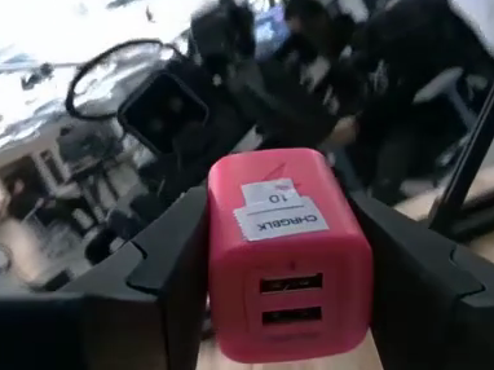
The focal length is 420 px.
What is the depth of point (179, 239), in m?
0.08
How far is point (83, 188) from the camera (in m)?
4.91
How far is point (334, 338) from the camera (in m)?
0.08
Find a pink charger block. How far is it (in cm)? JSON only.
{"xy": [287, 250], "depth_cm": 7.7}
